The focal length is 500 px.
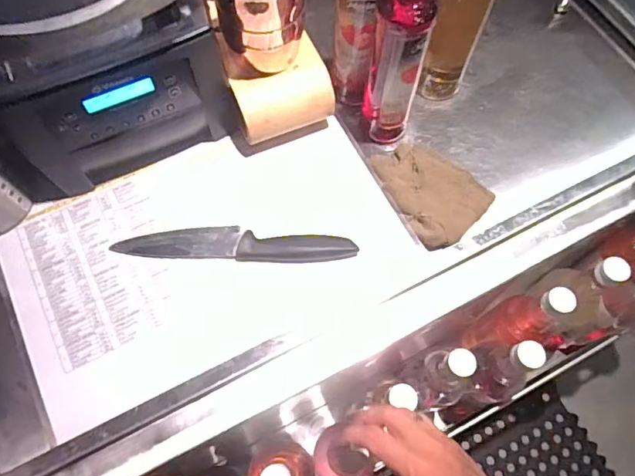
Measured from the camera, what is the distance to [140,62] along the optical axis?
458 millimetres

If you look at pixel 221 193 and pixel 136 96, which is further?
pixel 221 193

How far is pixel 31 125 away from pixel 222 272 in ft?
0.745

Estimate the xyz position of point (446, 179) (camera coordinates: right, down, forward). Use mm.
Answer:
(155, -71, 593)

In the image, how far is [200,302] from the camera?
518 millimetres

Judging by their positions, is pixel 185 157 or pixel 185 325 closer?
pixel 185 325

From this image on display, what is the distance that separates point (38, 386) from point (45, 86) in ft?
0.928

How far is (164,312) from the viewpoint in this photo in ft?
1.677

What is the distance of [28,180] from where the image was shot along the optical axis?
20.77 inches

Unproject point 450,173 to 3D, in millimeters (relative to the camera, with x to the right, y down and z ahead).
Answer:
(160, -77, 592)

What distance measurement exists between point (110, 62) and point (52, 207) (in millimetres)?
204

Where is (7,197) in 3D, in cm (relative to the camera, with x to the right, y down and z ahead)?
(-32.2, -4.3, 51.9)

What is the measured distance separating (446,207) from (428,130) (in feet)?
0.403

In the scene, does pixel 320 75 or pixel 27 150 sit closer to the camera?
pixel 27 150

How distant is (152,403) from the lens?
482 millimetres

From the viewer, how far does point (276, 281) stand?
0.533 metres

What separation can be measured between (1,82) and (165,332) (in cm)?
26.5

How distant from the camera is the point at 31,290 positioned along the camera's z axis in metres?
0.522

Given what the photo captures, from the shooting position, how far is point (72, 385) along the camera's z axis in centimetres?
48.5

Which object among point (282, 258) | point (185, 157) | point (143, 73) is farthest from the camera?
point (185, 157)

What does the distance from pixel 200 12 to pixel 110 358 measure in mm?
340

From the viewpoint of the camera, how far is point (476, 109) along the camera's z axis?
65.3 centimetres

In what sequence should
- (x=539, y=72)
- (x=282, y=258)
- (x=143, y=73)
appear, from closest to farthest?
1. (x=143, y=73)
2. (x=282, y=258)
3. (x=539, y=72)
